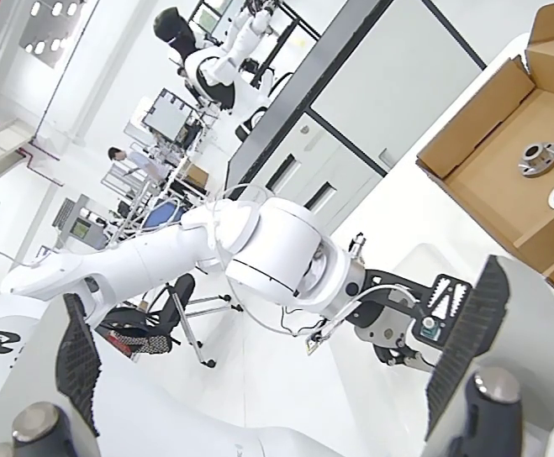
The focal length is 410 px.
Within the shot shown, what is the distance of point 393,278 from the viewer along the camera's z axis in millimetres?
402

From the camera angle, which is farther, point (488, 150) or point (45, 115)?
point (45, 115)

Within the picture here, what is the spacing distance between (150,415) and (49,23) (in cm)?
681.8

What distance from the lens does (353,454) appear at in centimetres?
147.3

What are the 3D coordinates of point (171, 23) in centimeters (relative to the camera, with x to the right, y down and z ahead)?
(-51.7, -97.0, 203.6)

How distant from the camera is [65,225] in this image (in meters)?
5.916

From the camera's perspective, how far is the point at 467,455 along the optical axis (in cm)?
6.1

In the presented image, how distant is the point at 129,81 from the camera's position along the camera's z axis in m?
5.924

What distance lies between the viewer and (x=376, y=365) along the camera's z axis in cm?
60.1

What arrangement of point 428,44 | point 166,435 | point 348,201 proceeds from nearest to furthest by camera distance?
point 166,435 → point 428,44 → point 348,201

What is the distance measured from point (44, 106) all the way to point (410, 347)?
7.026m

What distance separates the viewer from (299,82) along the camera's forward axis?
45.26 inches

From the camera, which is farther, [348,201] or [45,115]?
[45,115]

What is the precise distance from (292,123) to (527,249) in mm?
715

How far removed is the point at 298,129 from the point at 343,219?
31.6cm

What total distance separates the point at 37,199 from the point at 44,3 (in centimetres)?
264.9

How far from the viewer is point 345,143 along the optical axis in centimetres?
107.2

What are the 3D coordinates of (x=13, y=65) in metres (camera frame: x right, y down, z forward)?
(-3.802, -2.312, 6.013)

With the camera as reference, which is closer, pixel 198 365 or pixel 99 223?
pixel 198 365

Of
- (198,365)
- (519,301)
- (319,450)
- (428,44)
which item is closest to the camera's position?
(519,301)

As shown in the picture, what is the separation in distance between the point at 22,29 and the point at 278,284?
706.5cm

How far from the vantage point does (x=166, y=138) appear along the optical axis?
485.7 cm

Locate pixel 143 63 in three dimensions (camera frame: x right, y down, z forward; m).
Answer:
(-1.888, -2.241, 5.842)
